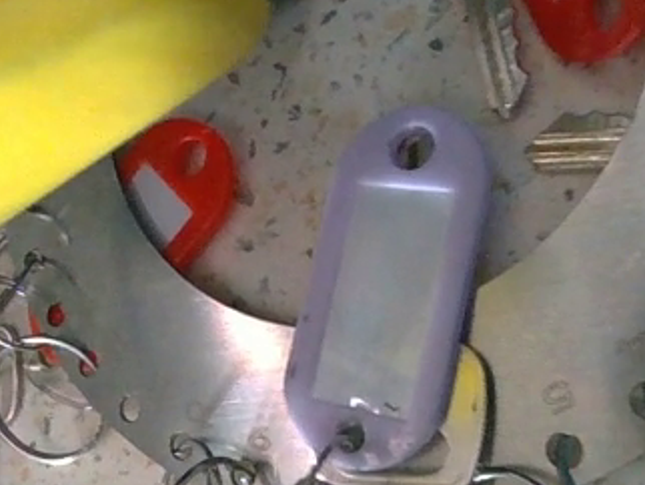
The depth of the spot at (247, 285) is 12.4 cm.
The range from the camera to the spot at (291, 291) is 12.0 cm.
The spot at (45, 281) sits 14.0 cm from the camera.
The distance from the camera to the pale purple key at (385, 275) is 10.9 cm.
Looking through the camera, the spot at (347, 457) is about 10.6 cm away.
